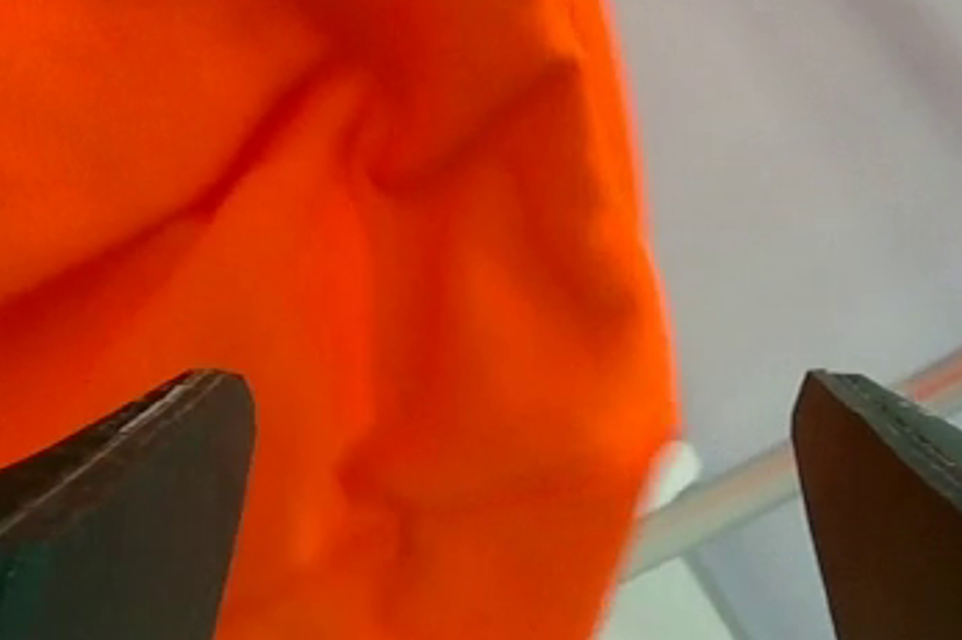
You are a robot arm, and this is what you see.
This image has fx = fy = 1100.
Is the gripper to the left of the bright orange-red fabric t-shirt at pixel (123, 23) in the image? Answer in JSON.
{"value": false}
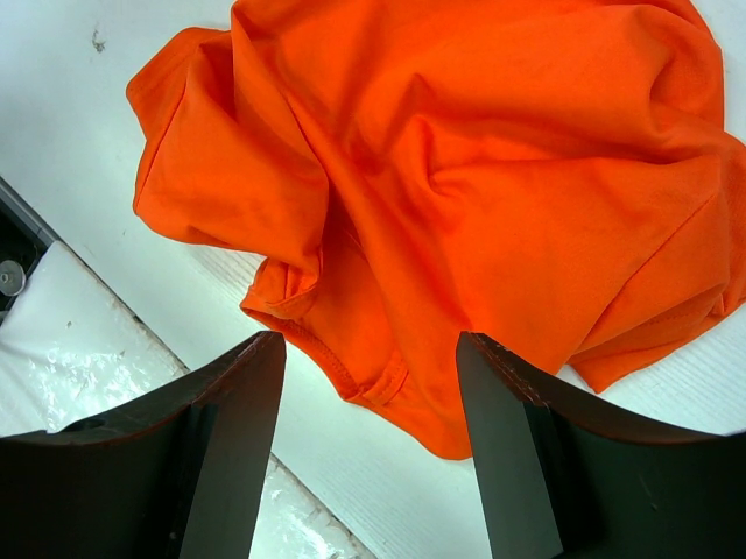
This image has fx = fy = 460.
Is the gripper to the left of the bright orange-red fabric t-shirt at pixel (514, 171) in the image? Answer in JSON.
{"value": true}
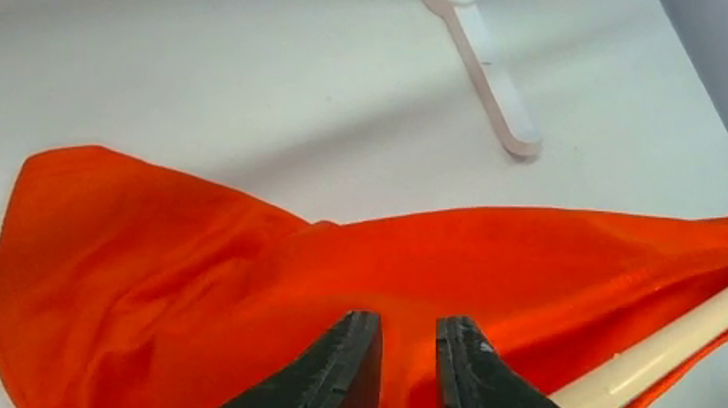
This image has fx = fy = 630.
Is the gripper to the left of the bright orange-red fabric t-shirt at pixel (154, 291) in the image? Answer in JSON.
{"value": false}
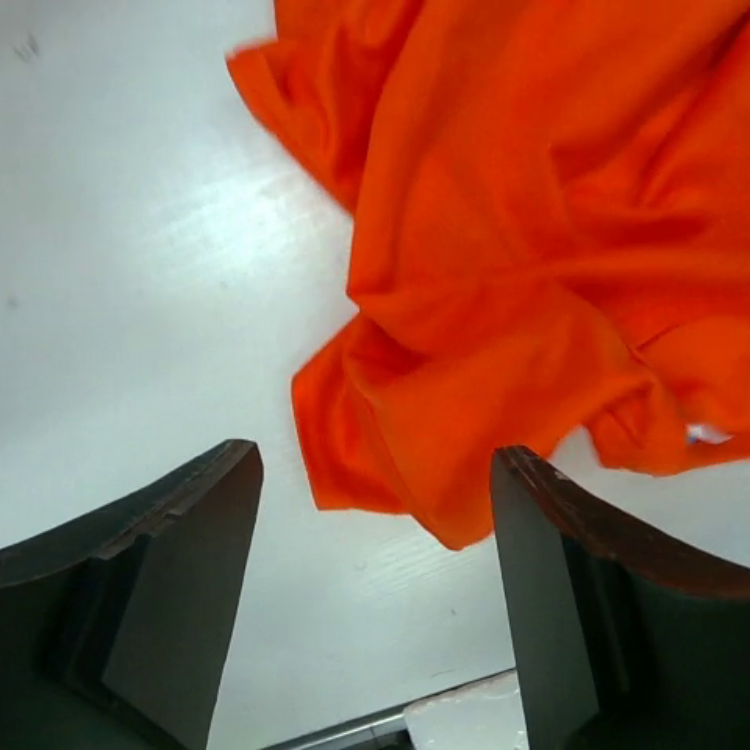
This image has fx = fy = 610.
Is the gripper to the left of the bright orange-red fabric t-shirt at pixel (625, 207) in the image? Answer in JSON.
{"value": true}
